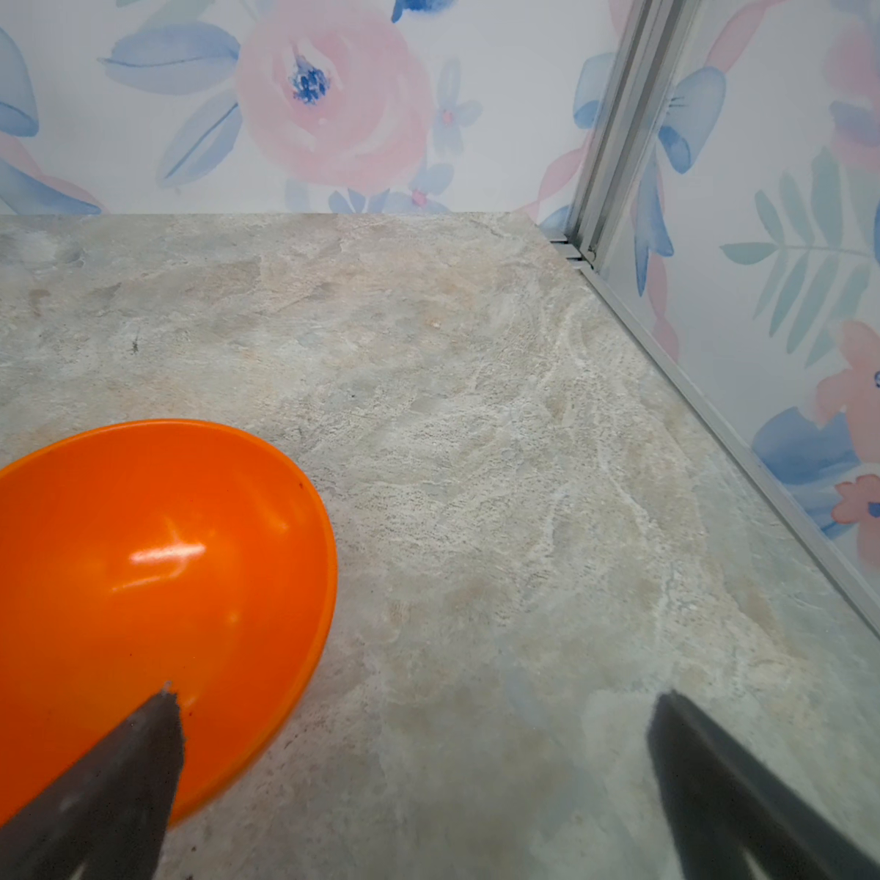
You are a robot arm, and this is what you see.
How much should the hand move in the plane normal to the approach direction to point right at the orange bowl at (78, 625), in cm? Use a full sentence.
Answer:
In the gripper's own frame, pointing the fingers straight at the orange bowl at (78, 625) calls for a shift of 10.7 centimetres to the left and 2.8 centimetres down.
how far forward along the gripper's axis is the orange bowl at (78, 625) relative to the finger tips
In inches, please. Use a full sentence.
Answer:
The approach-axis offset between the TCP and the orange bowl at (78, 625) is 1.9 inches.
